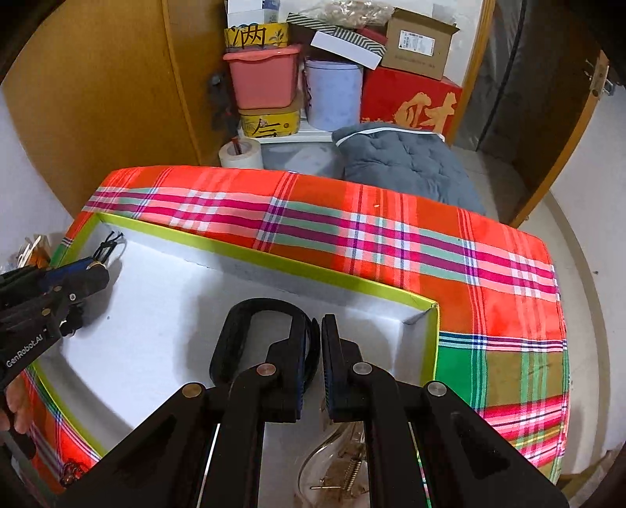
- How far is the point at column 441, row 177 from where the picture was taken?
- About 52.7 centimetres.
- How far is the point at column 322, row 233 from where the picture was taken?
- About 17.6 centimetres.
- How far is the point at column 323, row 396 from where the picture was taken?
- About 11.8 centimetres.
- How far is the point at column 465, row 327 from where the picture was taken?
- About 14.0 centimetres.
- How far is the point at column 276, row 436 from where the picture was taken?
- About 10.6 centimetres.
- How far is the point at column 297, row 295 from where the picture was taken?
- About 14.8 centimetres.
